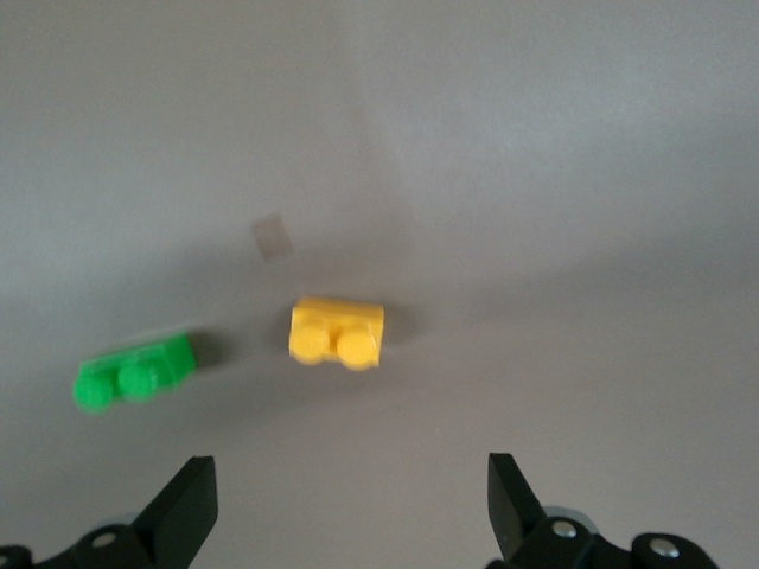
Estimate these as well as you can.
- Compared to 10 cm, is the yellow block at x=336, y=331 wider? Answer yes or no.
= no
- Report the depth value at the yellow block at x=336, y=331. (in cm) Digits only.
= 31.5
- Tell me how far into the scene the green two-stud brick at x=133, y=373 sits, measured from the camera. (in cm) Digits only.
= 30.5
